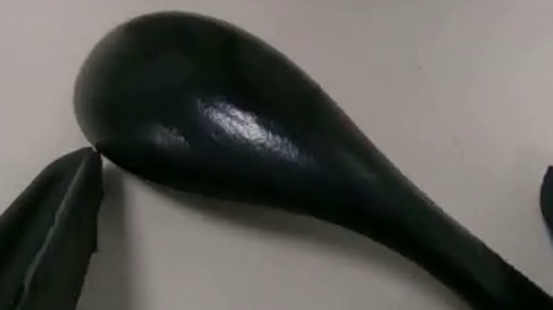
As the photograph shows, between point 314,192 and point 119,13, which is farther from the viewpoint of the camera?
point 119,13

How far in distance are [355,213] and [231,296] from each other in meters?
0.045

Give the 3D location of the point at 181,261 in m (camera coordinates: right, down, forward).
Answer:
(-0.023, 0.026, 0.140)

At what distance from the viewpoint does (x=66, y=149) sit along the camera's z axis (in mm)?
146

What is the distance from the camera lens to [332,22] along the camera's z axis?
169 millimetres

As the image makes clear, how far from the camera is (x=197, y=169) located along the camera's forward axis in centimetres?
11.3

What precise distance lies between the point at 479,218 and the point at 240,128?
3.03 inches

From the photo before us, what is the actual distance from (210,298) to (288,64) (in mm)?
58

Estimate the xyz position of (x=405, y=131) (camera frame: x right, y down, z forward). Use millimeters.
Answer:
(35, -6, 159)

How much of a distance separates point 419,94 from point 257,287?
2.78 inches

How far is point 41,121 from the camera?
149 millimetres

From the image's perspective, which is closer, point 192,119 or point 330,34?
point 192,119

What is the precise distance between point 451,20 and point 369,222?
0.295 feet

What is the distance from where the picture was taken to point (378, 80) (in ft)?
0.538

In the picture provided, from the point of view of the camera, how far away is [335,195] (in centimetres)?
10.9

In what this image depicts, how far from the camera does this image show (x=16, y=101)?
15.0 cm

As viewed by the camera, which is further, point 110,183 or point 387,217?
point 110,183

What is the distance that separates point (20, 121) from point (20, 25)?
2.8 centimetres

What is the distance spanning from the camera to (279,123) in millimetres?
111

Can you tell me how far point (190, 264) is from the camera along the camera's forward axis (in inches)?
5.52

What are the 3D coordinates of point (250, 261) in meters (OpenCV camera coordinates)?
(-0.006, 0.026, 0.142)
